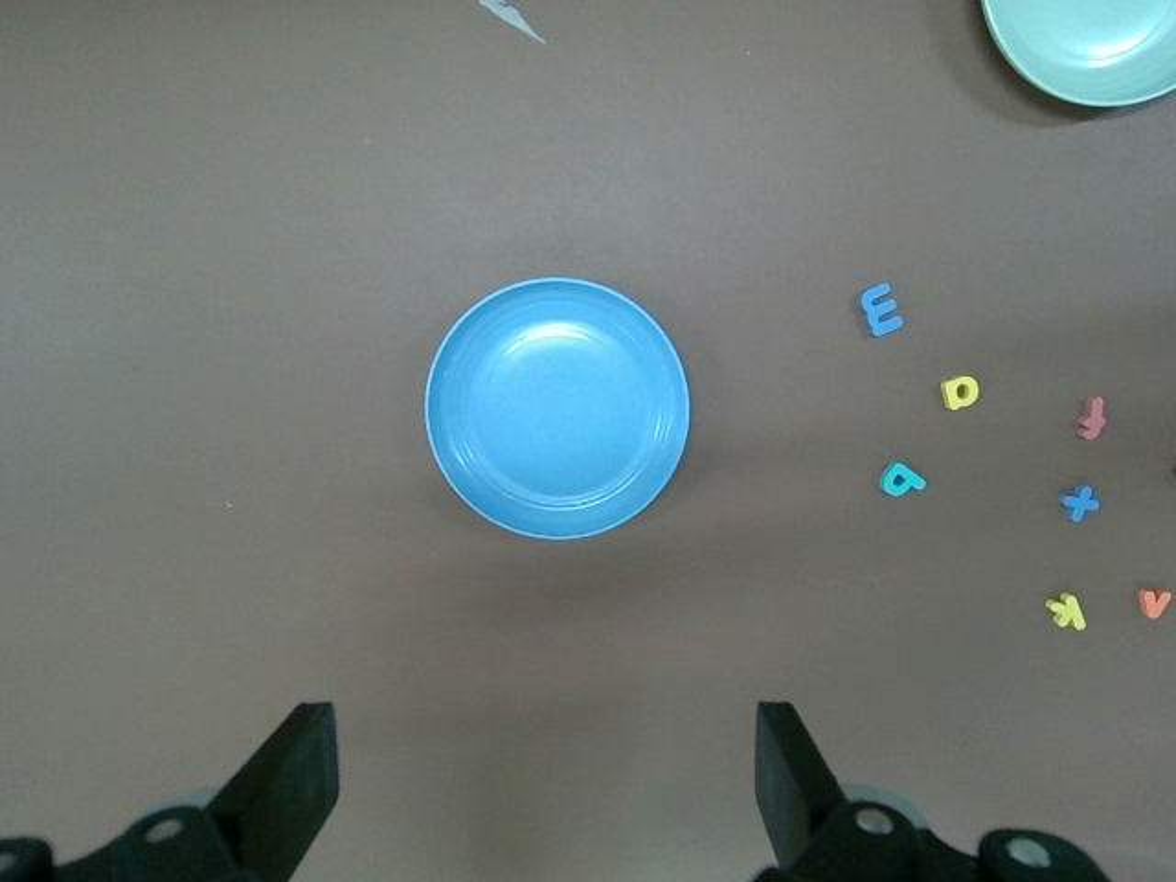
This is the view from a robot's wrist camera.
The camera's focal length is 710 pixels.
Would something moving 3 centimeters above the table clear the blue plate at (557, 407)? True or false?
true
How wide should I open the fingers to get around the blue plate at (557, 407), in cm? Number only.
19.6
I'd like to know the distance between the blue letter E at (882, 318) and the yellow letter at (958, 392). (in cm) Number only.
8.6
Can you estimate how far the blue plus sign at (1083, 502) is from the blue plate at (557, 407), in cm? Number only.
43.3
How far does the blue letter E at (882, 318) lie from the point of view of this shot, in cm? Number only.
54.7
